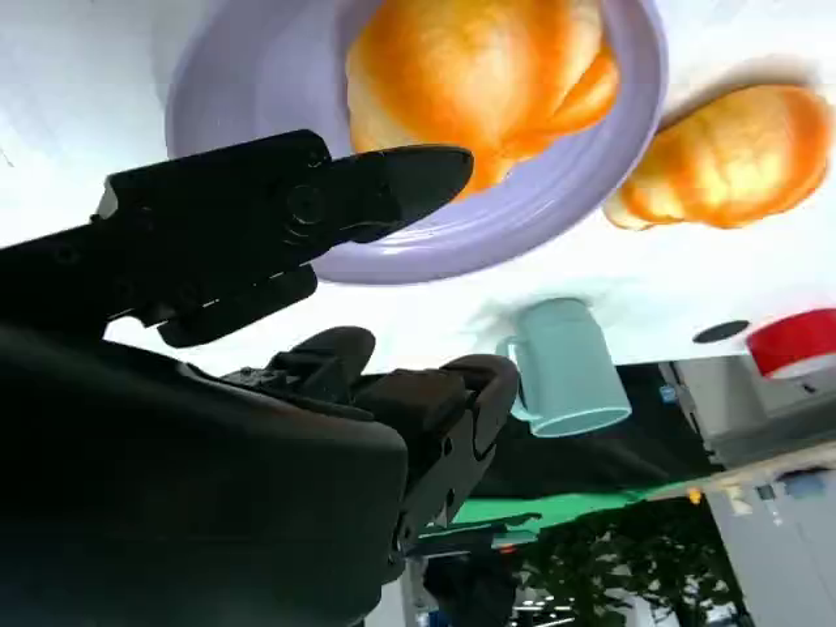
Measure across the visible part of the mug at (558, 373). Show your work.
Real size: about 11.3 cm
Edges: (533, 305), (580, 433)
Size in pixels = sqrt((580 - 533)^2 + (433 - 305)^2) = 136 px
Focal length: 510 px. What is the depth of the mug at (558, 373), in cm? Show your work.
Depth = focal length * real size / size in pixels = 510 * 11.3 / 136 = 42.4 cm
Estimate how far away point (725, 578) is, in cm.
303.7
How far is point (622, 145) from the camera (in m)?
0.227
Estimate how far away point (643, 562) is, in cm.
334.3
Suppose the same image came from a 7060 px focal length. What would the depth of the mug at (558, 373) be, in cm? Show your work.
Depth = focal length * real size / size in pixels = 7060 * 11.3 / 136 = 586.6 cm
